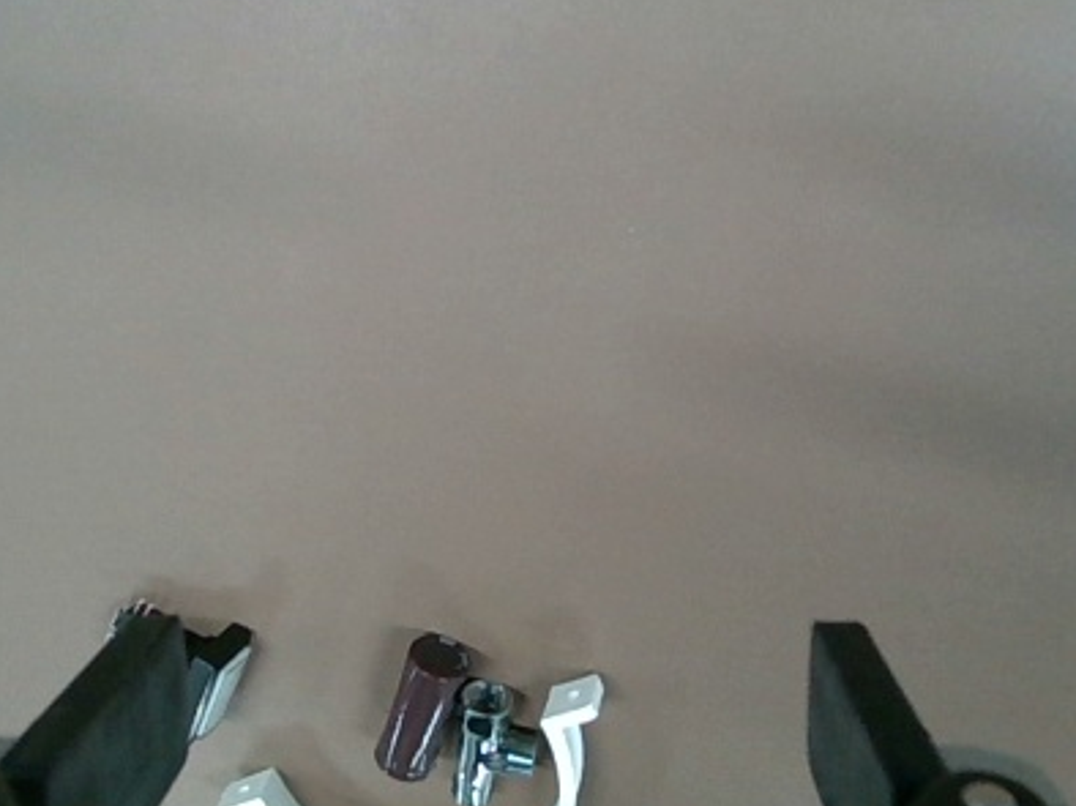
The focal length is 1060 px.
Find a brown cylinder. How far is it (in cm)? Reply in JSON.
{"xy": [435, 665], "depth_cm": 47.4}
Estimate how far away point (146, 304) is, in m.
0.465
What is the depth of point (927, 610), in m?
0.457
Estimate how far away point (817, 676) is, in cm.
14.7
